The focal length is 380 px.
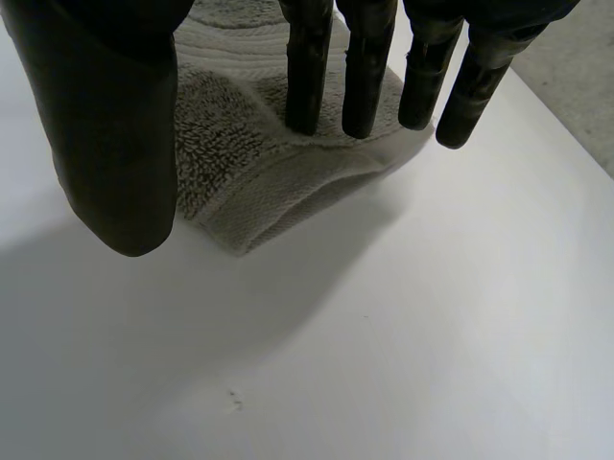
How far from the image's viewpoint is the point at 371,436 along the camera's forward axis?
232mm

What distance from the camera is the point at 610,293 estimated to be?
1.299ft

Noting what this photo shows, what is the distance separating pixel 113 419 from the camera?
0.591ft

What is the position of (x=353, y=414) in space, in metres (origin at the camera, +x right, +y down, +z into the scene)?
(0.031, 0.116, 0.232)

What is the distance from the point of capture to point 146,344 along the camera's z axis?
7.75 inches

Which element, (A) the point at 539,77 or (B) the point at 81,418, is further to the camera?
(A) the point at 539,77

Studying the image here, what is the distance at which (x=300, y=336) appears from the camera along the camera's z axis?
0.236 metres

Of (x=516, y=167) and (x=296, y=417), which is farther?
(x=516, y=167)

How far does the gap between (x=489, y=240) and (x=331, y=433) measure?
0.230 metres

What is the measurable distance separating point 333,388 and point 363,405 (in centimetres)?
2.3

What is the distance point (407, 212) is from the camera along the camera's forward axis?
0.318 m

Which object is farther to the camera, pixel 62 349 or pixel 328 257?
pixel 328 257

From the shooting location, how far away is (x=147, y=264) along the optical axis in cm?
21.1

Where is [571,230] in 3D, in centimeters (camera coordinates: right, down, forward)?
(29.5, 0.4, 41.3)

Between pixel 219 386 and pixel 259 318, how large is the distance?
44 mm

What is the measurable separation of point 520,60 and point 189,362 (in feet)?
2.066

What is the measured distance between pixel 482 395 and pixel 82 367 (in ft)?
0.865

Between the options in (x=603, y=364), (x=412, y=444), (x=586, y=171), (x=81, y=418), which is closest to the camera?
(x=81, y=418)

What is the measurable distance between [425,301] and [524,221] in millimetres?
173

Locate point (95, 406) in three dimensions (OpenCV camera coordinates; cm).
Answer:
(-9.9, 8.6, 17.9)

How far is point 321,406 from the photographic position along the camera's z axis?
226 mm

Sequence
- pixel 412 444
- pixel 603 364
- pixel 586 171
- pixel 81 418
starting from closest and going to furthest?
pixel 81 418
pixel 412 444
pixel 603 364
pixel 586 171

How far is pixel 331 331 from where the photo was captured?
0.246 m
